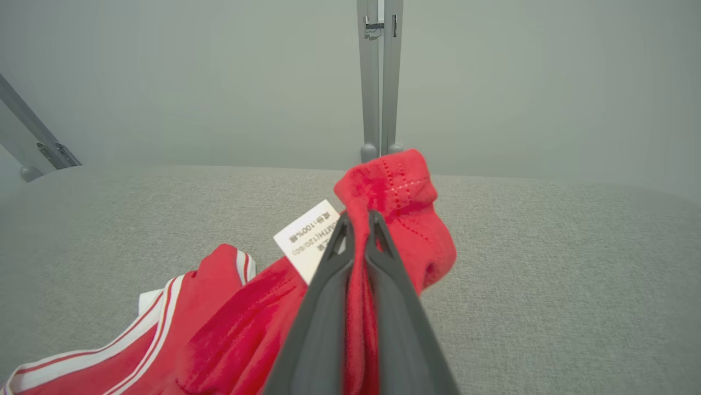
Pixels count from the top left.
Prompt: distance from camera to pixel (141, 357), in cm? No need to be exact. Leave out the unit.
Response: 20

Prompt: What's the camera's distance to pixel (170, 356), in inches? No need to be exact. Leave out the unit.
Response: 8

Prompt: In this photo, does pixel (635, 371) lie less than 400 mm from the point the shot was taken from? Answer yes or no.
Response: Yes.

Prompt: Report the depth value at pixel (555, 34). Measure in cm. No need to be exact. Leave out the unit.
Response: 44

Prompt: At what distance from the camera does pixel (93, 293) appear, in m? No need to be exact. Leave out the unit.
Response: 0.25

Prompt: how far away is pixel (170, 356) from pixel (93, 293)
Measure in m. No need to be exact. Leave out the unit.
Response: 0.13

